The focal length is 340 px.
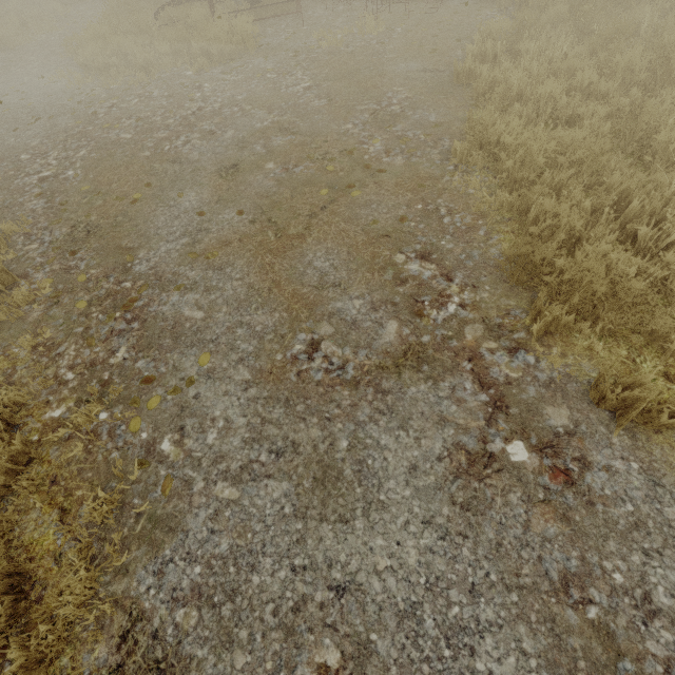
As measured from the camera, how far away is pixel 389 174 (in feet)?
15.4

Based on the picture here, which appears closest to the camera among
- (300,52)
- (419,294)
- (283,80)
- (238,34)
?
(419,294)

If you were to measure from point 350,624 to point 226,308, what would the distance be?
9.48 ft

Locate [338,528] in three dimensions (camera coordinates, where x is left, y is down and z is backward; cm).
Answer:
(0, 134, -236)

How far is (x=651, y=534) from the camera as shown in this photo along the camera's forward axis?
7.09ft

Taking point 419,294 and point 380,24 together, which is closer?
point 419,294

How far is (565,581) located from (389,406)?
5.03 feet

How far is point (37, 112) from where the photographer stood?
24.4 feet

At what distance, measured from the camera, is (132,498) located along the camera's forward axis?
2621mm

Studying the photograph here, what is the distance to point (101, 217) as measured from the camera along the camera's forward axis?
485cm

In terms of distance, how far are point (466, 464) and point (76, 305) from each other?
4.38 meters

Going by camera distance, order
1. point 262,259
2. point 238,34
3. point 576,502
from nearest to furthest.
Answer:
point 576,502 → point 262,259 → point 238,34

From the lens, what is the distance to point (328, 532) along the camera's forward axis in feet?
7.73

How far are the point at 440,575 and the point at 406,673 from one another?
1.74ft

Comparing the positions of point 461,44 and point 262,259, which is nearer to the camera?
point 262,259

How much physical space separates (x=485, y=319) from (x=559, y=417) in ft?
3.39

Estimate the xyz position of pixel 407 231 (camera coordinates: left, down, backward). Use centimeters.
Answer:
(-83, -126, -401)

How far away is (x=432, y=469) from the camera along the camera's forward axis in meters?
2.51

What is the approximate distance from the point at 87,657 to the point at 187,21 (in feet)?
41.3

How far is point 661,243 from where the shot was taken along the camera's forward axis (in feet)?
10.9

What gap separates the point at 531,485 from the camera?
7.83 feet

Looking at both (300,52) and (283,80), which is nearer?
(283,80)

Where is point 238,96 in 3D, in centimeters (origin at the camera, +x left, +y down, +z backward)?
(198, -483, -677)
